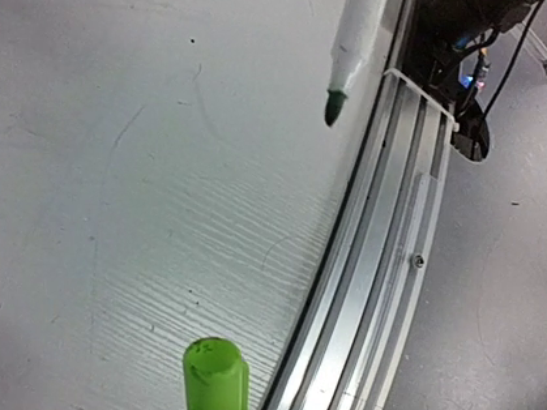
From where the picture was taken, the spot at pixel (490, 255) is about 42.1 centimetres away.
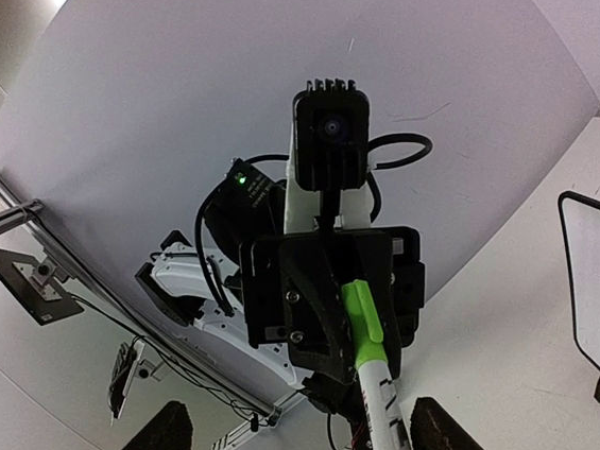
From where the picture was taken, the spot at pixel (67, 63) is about 58.6 centimetres away.
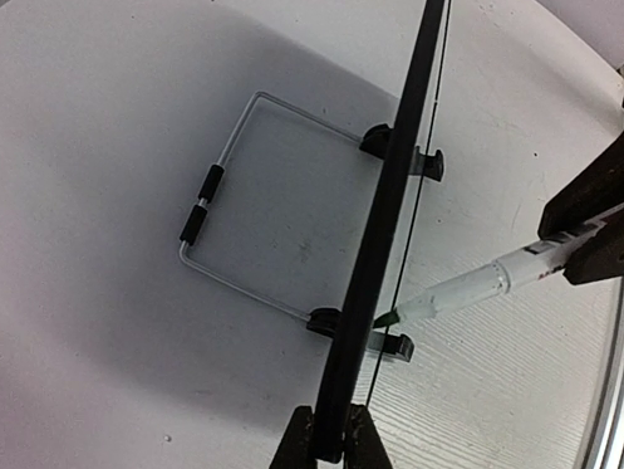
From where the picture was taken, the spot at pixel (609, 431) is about 31.4 centimetres away.
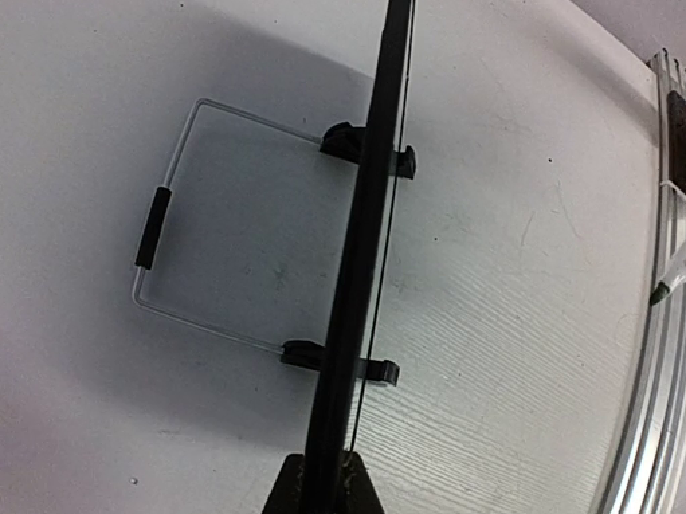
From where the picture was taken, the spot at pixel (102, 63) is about 30.8 centimetres away.
